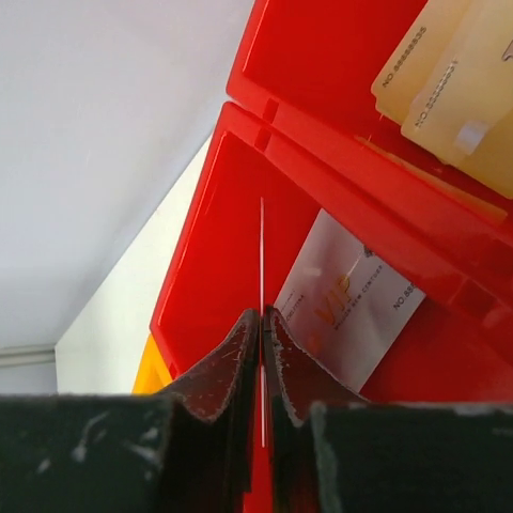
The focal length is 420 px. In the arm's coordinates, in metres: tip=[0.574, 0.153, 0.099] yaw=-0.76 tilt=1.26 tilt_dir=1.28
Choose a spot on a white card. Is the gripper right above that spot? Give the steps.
White card: at (344, 304)
Going straight down, the gripper lands at: (359, 317)
Error right in the picture: about -0.008 m
Error up in the picture: about 0.006 m
Picture right, in the arm's axes = (cos(yaw), sin(yaw)) = (cos(-0.76), sin(-0.76)) = (0.725, -0.689)
Picture up, in the arm's axes = (-sin(yaw), cos(yaw)) = (0.689, 0.725)
Move = error right * picture right + error up * picture up = -0.008 * (0.725, -0.689) + 0.006 * (0.689, 0.725) = (-0.002, 0.010) m
Goal = tip + move = (0.574, 0.153) + (-0.002, 0.010) = (0.572, 0.163) m
Distance to move = sqrt((-0.002)^2 + 0.010^2) = 0.010 m
Lined up (within 0.02 m)? 0.010 < 0.02, so yes
